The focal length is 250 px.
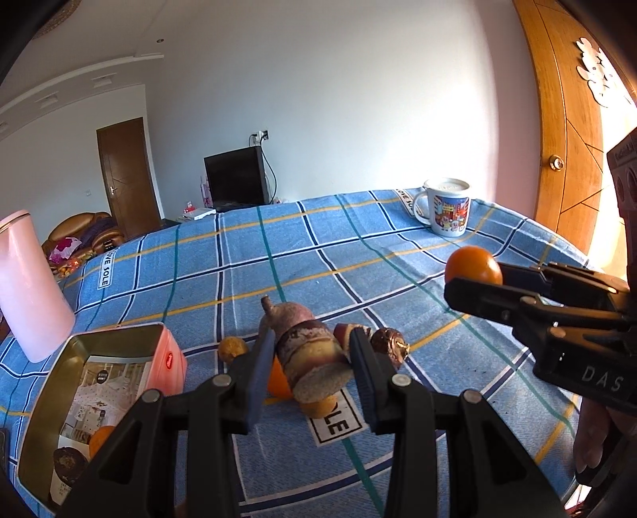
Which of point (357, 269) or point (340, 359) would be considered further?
point (357, 269)

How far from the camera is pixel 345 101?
1.081 metres

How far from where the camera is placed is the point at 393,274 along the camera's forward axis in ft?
1.013

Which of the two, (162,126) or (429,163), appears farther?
(162,126)

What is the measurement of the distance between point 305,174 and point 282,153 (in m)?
0.244

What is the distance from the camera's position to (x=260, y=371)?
0.087 m

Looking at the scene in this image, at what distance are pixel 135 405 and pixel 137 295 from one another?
33.5 centimetres

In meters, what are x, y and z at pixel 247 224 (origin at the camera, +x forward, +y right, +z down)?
(0.409, -0.112, -0.085)

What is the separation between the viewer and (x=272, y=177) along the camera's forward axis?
5.524 ft

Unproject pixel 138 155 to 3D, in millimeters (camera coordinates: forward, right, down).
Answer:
(3026, -2967, -1997)

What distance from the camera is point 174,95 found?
207.1 centimetres

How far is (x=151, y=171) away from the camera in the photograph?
334.0cm

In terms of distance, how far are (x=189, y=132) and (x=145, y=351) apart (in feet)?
9.342

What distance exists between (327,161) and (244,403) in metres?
1.472

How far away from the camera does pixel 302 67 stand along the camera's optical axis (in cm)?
109.6

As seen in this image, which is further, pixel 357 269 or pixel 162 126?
pixel 162 126

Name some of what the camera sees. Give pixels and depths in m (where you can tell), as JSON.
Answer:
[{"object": "dark brown fruit", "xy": [392, 345], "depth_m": 0.172}, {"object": "blue checked tablecloth", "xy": [319, 255], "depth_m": 0.375}, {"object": "open tin box", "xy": [116, 379], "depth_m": 0.174}, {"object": "wooden door", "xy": [557, 140]}, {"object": "brown-and-cream banded fruit", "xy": [313, 359], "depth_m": 0.105}, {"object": "small yellow fruit", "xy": [232, 347], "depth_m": 0.194}]

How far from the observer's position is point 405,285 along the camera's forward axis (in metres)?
0.285
